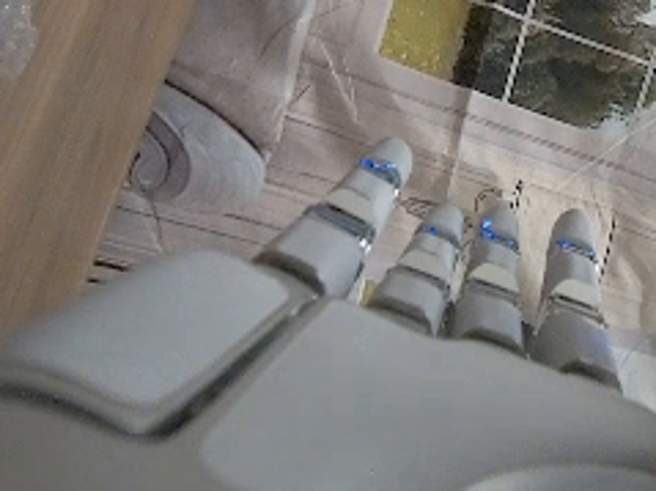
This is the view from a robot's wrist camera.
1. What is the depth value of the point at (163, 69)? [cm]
55.2cm
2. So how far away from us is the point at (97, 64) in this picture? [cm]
43.2cm
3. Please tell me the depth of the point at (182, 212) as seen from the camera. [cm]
58.5cm
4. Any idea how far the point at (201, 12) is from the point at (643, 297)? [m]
0.480m
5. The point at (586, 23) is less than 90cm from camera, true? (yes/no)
yes
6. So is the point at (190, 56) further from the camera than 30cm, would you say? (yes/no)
yes
